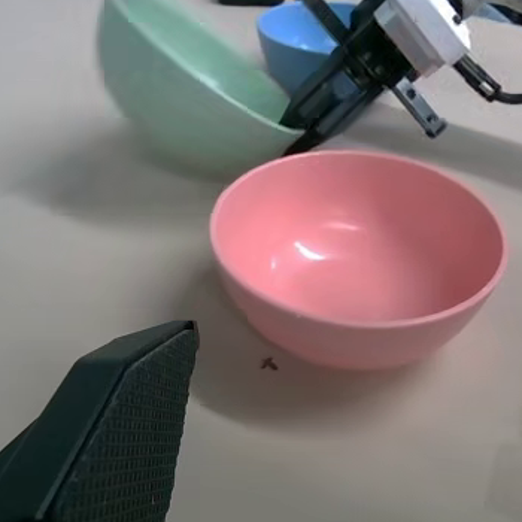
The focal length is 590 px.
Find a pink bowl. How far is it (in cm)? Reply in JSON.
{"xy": [358, 255], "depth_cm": 31.8}
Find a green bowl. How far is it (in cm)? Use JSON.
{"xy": [191, 94], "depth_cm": 29.5}
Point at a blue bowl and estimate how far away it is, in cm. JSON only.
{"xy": [307, 52], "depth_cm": 42.1}
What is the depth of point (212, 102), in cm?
29.8
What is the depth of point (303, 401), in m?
0.246
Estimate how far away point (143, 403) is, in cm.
7.8
